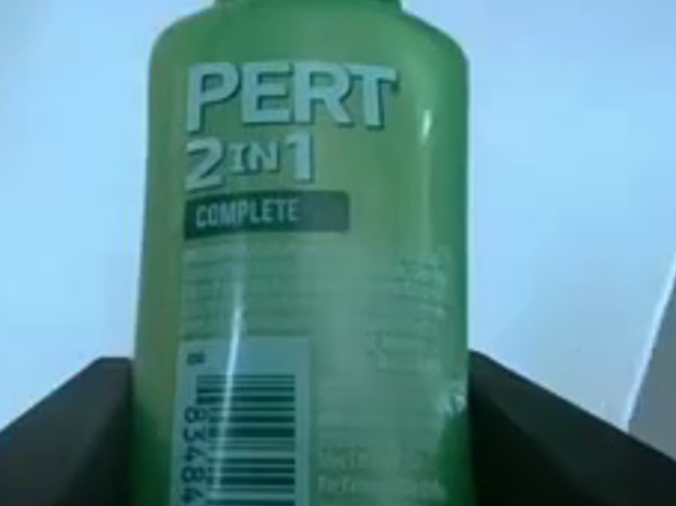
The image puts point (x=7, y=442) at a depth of 8 cm.
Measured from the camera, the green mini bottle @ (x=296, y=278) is 9 cm away.
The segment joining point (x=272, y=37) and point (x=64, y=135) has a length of 13 cm.
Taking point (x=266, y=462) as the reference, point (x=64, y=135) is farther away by 13 cm.
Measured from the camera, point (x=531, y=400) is 10 cm away.
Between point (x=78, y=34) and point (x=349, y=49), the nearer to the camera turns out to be point (x=349, y=49).
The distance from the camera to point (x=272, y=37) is 9 cm.
